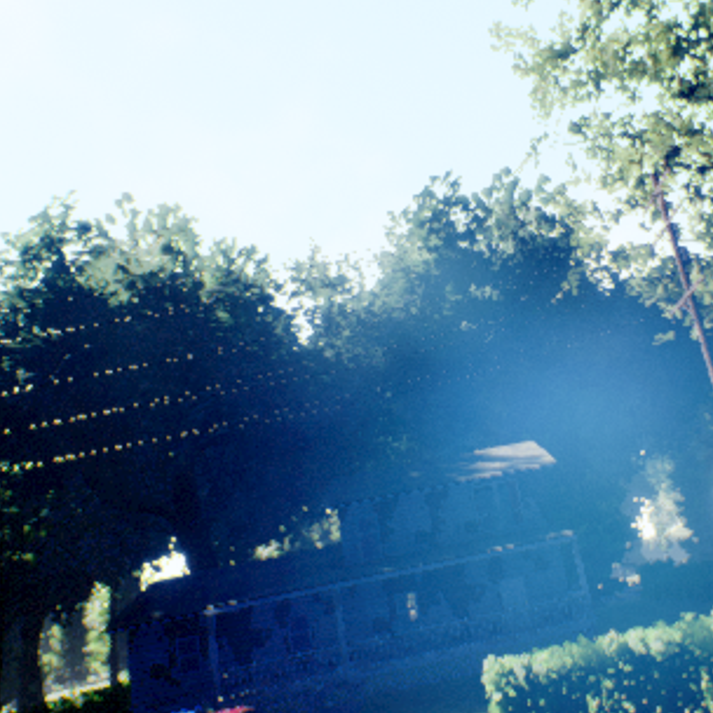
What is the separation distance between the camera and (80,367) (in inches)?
1921

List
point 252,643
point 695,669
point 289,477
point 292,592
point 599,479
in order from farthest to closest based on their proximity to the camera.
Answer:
point 289,477 → point 599,479 → point 252,643 → point 292,592 → point 695,669

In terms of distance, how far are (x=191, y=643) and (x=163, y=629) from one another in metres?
1.42

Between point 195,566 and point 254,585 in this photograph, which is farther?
point 195,566

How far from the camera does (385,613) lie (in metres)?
35.5

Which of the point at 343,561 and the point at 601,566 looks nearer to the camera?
the point at 343,561

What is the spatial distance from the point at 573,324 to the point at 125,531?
40193 millimetres

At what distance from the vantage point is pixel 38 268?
58.0 meters

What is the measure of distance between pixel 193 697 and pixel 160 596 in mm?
5323

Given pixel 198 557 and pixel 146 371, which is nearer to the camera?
pixel 146 371

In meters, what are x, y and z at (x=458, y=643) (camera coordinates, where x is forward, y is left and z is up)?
(32.68, -4.62, -12.49)

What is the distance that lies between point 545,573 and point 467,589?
12.3 feet

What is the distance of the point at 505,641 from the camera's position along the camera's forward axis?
2989cm

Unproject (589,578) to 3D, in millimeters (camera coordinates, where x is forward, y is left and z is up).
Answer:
(50266, -16255, -15343)

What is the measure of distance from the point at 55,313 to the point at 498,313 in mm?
30599

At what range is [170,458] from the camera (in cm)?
6451

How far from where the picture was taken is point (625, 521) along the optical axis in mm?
50523

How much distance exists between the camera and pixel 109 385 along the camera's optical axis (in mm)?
48205

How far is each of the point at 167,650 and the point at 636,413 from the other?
4494 centimetres

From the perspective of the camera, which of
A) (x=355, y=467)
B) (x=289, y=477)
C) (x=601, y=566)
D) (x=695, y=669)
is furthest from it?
(x=355, y=467)

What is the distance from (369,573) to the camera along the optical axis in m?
31.5

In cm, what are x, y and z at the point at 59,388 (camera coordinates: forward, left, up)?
(4786, 1696, -184)

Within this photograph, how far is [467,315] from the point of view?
5704 centimetres
